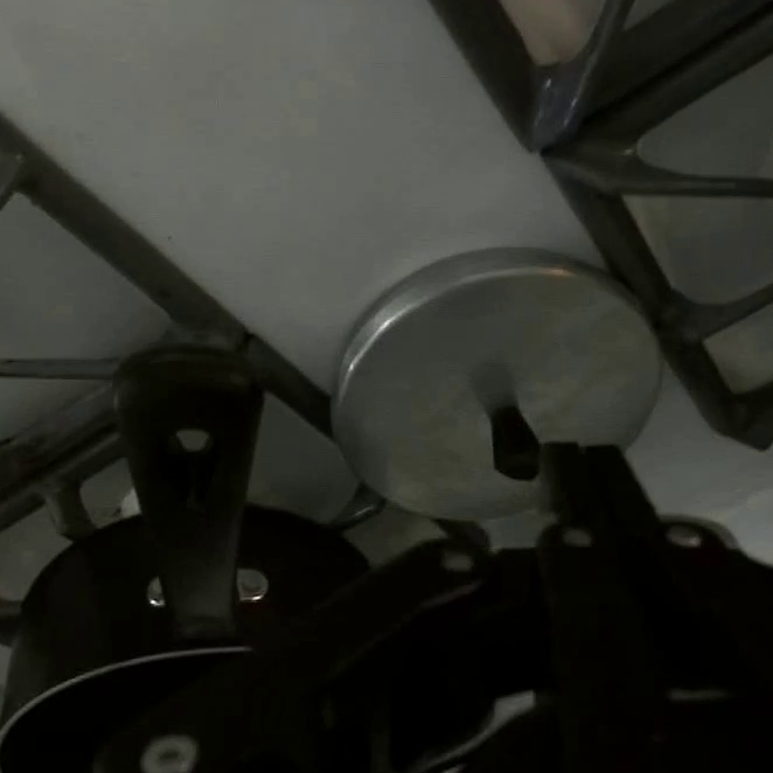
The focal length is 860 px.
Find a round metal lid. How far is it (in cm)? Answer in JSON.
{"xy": [505, 328], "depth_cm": 36.5}
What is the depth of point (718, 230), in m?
0.373
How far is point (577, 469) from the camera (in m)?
0.155
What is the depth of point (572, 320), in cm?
36.7
